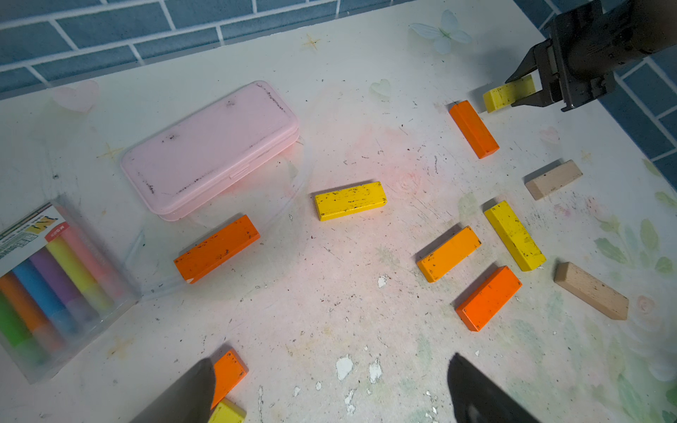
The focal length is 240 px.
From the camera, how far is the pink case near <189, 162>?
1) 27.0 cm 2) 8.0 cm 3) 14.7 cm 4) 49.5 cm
1)
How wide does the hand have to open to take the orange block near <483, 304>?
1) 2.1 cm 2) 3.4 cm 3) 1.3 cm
2)
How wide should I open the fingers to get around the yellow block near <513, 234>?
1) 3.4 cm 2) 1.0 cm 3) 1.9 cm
1)
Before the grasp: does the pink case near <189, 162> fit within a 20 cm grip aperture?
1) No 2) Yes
2)
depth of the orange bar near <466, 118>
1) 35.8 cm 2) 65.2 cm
1)
